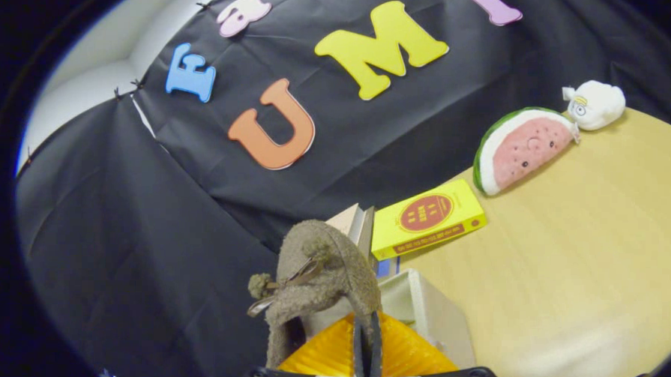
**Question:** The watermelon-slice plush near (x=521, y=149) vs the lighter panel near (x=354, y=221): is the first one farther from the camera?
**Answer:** No.

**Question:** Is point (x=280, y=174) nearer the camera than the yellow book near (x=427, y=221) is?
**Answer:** No.

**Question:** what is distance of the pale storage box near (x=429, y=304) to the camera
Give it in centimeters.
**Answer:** 23.1 centimeters.

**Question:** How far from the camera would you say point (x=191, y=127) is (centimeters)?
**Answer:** 93.2 centimeters.

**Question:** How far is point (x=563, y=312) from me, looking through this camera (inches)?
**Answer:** 6.8 inches.

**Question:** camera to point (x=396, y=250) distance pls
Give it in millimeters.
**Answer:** 518 millimeters.

